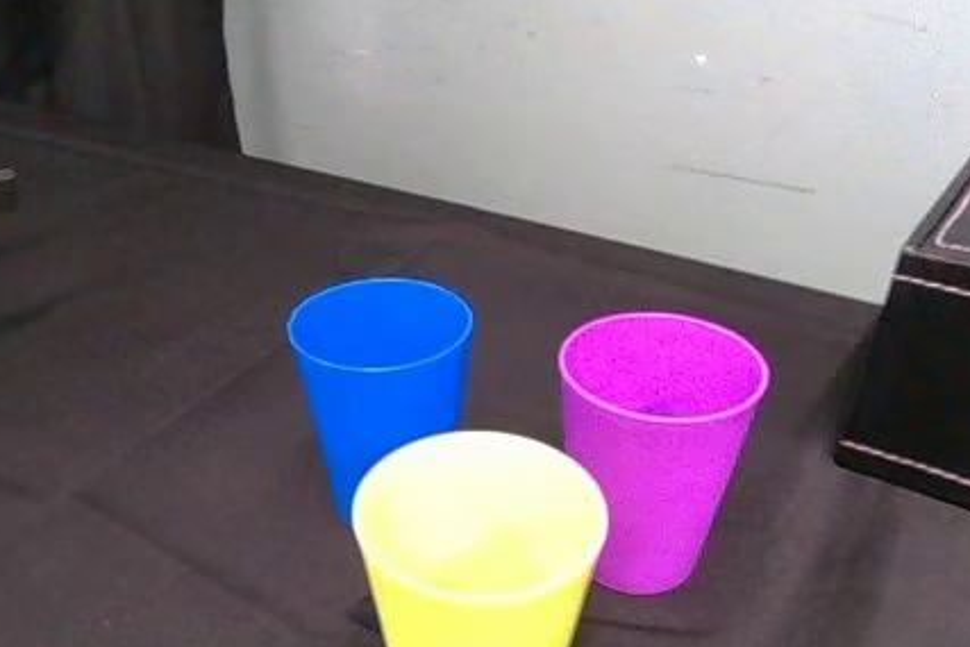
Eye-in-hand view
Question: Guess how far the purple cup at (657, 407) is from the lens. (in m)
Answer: In this image, the depth of the purple cup at (657, 407) is roughly 0.321 m.

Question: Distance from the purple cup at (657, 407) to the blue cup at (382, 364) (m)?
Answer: The distance from the blue cup at (382, 364) to the purple cup at (657, 407) is 0.106 m.

